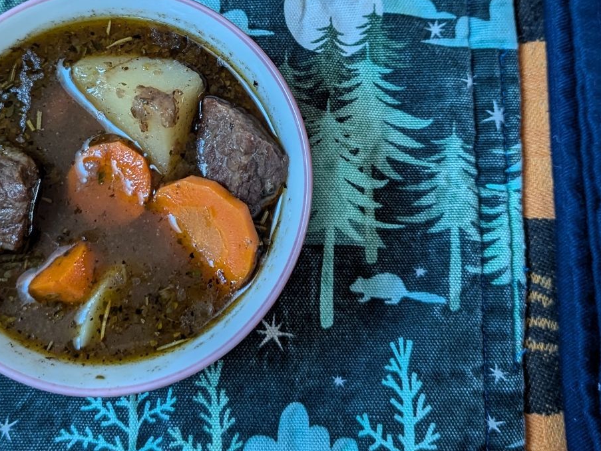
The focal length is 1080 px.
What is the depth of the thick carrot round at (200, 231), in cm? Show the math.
Edge pixels: (162, 185), (245, 280)
Real size ≈ 3.5 cm
Size in pixels = √((245 - 162)² + (280 - 185)²) = 126 px
Depth = focal length · real size / size in pixels = 1080 · 3.5 / 126 = 30.0 cm
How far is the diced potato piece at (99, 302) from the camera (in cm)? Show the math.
Edge pixels: (118, 264), (80, 351)
Real size ≈ 2.6 cm
Size in pixels = √((118 - 80)² + (351 - 264)²) = 95 px
Depth = focal length · real size / size in pixels = 1080 · 2.6 / 95 = 29.6 cm
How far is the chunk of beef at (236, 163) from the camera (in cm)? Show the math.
Edge pixels: (199, 110), (285, 180)
Real size ≈ 3.1 cm
Size in pixels = √((285 - 199)² + (180 - 110)²) = 111 px
Depth = focal length · real size / size in pixels = 1080 · 3.1 / 111 = 30.2 cm
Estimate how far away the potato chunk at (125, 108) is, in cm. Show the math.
Edge pixels: (59, 66), (175, 167)
Real size ≈ 4.4 cm
Size in pixels = √((175 - 59)² + (167 - 66)²) = 154 px
Depth = focal length · real size / size in pixels = 1080 · 4.4 / 154 = 30.9 cm
